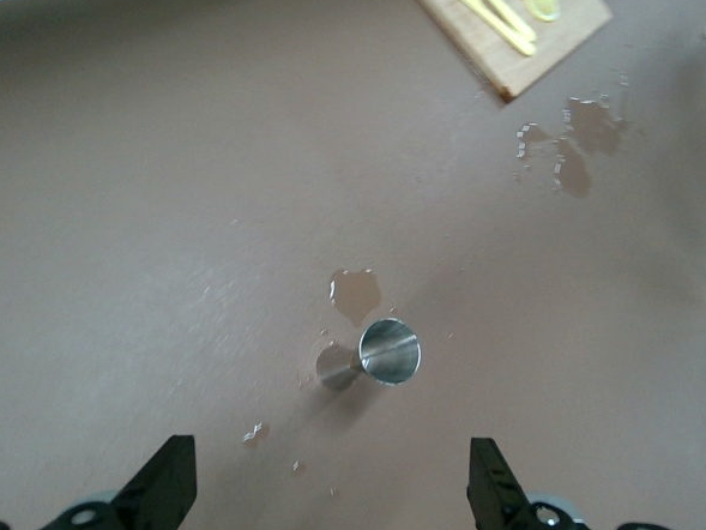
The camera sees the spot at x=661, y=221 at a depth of sixty-seven centimetres.
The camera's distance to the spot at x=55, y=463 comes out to thirty-three centimetres.
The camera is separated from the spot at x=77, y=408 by thirty-five centimetres.
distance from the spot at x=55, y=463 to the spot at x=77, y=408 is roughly four centimetres
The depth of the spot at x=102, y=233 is thirty-nine centimetres.
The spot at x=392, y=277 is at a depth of forty-eight centimetres.
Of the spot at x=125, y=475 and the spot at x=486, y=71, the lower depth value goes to the spot at x=125, y=475.
